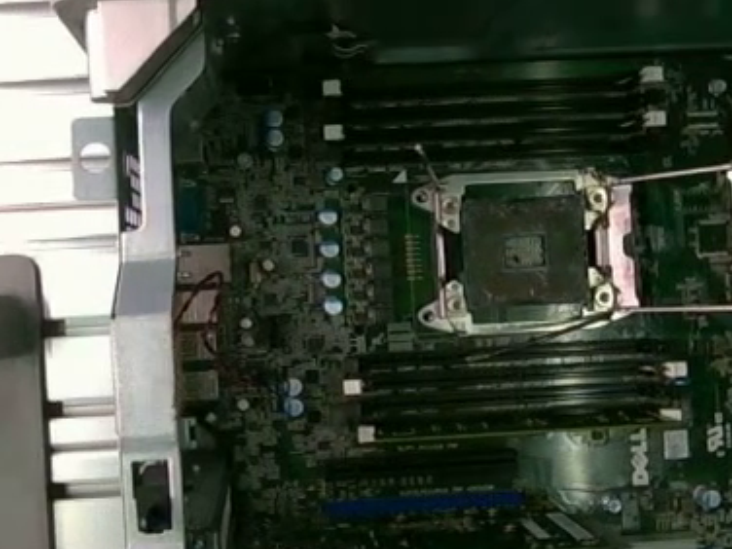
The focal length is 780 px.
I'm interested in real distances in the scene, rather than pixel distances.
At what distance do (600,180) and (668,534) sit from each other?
0.556 feet

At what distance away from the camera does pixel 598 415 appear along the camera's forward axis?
1.214ft

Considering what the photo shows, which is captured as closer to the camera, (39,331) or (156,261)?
(156,261)

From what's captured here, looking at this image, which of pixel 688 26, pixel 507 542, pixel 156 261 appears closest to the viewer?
pixel 156 261

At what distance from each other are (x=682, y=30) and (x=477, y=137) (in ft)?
0.320

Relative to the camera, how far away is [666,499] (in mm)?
382

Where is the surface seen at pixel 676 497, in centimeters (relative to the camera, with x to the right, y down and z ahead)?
(14.5, 10.5, 38.2)

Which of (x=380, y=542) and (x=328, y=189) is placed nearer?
(x=380, y=542)

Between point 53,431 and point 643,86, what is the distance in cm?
32.1

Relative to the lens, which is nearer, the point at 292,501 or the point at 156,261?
the point at 156,261

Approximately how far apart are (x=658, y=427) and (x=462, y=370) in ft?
0.319

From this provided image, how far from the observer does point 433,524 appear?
334 mm

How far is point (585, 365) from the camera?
14.76 inches

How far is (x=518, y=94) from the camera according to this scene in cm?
37.4

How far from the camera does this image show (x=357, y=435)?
361 mm

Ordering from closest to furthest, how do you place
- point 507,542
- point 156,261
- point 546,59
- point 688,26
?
point 156,261
point 507,542
point 688,26
point 546,59

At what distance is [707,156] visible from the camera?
38.8 centimetres

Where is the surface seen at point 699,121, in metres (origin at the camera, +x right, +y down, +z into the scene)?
(0.158, -0.073, 0.388)

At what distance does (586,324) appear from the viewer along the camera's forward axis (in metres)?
0.372

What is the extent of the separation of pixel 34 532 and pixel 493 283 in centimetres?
24.9

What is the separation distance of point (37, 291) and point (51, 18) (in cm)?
13.6

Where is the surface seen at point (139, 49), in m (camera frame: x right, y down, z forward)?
(-0.063, -0.063, 0.209)

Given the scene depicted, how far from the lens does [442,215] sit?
0.368 metres
